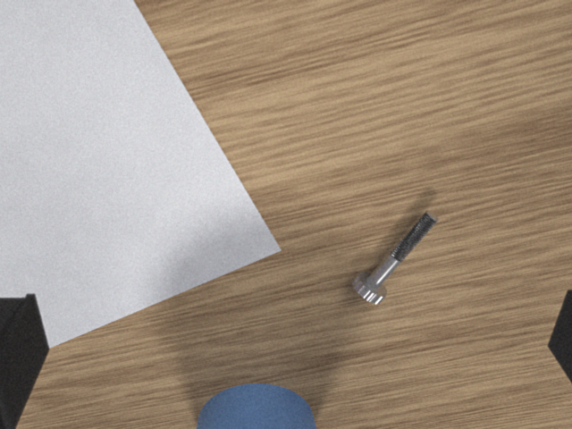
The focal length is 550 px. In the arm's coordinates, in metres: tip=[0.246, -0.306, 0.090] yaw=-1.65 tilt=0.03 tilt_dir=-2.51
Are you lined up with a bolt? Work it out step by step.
Bolt: pixel (393, 258)
Spot straight below the gripper: (275, 139)
Error right in the image ≈ 0.046 m
Error up in the image ≈ -0.046 m
Image right, in the arm's axes = (cos(yaw), sin(yaw)) = (cos(-1.65), sin(-1.65)) = (-0.079, -0.997)
Image up, in the arm's axes = (-sin(yaw), cos(yaw)) = (0.997, -0.079)
Move = error right * image right + error up * image up = 0.046 * (-0.079, -0.997) + (-0.046) * (0.997, -0.079) = (-0.049, -0.042) m
New position = tip + move = (0.246, -0.306) + (-0.049, -0.042) = (0.197, -0.348) m
Length of the move = sqrt((-0.049)^2 + (-0.042)^2) = 0.065 m
Lined up (within 0.02 m)? 0.065 >= 0.02, so no
